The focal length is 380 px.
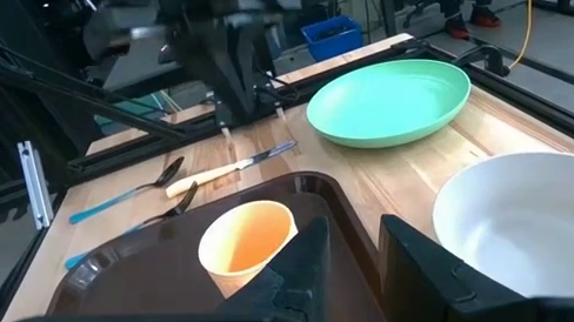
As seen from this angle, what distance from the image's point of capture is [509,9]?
3.350 meters

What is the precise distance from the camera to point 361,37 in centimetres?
337.0

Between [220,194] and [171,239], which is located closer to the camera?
[171,239]

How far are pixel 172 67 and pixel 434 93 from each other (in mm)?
678

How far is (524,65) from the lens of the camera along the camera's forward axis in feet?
8.166

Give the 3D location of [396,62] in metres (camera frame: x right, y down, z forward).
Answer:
(0.198, -0.176, 0.673)

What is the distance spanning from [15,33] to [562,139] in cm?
299.6

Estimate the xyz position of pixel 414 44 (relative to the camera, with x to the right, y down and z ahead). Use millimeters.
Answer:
(268, -245, 782)

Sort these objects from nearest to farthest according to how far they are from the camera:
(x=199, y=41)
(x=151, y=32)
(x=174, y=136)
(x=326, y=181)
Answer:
(x=151, y=32), (x=199, y=41), (x=326, y=181), (x=174, y=136)

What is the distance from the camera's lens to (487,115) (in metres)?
0.525

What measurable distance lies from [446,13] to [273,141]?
323.2cm

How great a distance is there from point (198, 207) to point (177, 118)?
360 millimetres

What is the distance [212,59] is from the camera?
30.9 centimetres

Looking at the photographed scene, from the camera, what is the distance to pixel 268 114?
73.4 centimetres

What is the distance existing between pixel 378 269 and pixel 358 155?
22.3cm

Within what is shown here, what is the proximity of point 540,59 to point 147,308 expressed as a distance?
114.95 inches

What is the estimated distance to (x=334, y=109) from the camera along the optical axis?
64.2 cm

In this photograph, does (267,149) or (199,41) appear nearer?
(199,41)

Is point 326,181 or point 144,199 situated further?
point 144,199

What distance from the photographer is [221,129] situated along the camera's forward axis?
73.4 centimetres

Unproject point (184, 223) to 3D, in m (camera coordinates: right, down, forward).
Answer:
(-0.135, 0.083, 0.515)

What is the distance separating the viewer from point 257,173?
0.581 meters

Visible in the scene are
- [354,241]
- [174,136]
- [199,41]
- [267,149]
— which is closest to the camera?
[199,41]
